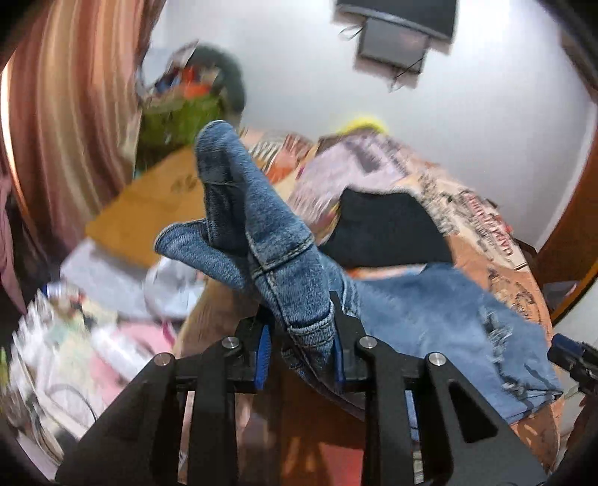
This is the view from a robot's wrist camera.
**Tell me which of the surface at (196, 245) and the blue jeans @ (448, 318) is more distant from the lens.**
the blue jeans @ (448, 318)

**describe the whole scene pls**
A wrist or hand-held camera looks across a cluttered bedroom, with a black gripper pinching blue denim in the foreground. The denim trails over a bed with a patterned cover, next to a black cloth item. There's a striped curtain and a pile of clutter on the left, and dark equipment mounted on the pale wall at the back.

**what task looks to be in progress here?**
Handling a denim garment on a bed, possibly to fold or tidy it.

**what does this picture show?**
A black two-jaw gripper holds up part of a blue denim garment over a bed with a patterned cover.

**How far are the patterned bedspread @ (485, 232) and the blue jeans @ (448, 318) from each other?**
about 440 mm

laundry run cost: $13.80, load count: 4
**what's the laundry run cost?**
$13.80

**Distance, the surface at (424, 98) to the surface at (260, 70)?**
about 1077 mm

